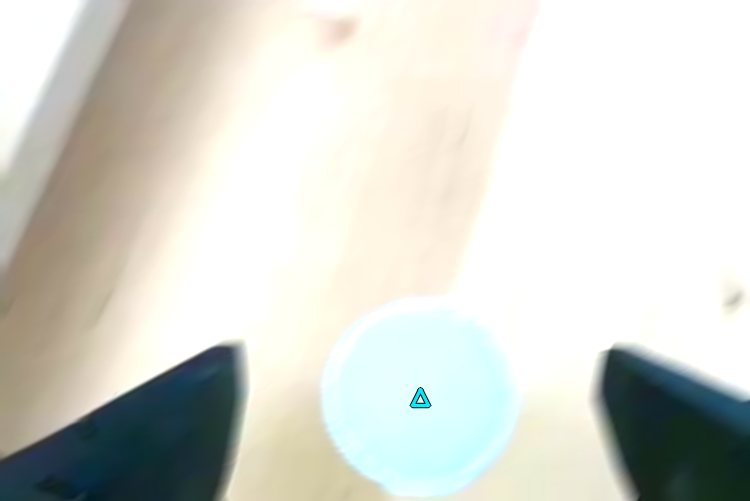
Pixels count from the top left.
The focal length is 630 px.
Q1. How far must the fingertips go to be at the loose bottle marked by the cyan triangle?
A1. 19 mm

